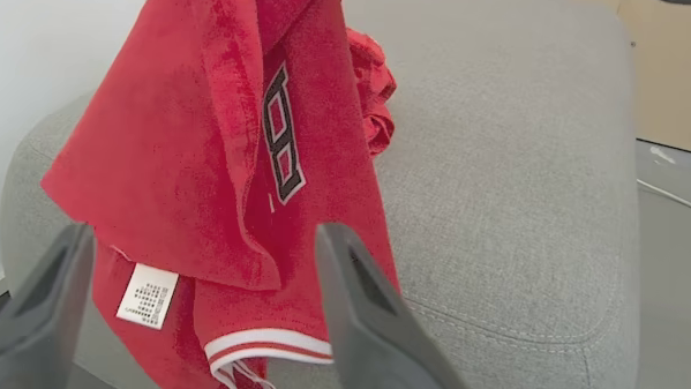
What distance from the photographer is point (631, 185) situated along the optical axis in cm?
60.5

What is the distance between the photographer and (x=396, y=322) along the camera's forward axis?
96 mm

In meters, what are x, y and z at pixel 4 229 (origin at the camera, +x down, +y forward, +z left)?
(0.033, 0.482, 0.323)

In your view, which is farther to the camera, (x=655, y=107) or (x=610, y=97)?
(x=655, y=107)

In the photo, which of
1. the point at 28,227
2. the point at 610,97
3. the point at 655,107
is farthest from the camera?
the point at 655,107

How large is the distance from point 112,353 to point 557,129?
471 millimetres

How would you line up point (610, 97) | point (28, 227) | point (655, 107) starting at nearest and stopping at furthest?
point (28, 227), point (610, 97), point (655, 107)

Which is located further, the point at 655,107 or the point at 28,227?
the point at 655,107

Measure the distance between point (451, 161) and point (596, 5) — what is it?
31.58 inches

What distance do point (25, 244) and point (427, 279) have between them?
35.3cm

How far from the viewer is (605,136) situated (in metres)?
0.635

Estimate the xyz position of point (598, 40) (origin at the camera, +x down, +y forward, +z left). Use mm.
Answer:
(-222, 930, -363)

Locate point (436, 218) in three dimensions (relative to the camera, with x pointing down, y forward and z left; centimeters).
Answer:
(1.9, 43.2, -6.5)

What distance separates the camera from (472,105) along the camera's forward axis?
59.5cm

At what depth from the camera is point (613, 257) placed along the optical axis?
1.506ft

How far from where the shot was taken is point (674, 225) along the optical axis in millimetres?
1206

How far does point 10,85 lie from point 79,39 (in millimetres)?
119

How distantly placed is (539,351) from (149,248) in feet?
0.836

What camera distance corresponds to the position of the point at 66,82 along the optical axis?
676 mm

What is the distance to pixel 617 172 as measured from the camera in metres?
0.589

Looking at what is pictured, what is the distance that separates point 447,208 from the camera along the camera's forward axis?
0.441m

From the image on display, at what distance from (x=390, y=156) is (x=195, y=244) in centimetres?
23.5
